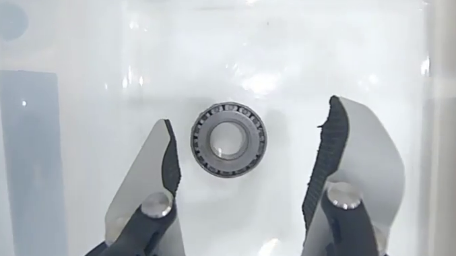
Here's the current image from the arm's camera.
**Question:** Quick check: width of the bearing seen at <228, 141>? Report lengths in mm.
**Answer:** 38mm

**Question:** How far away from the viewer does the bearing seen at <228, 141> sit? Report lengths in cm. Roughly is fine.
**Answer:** 17cm

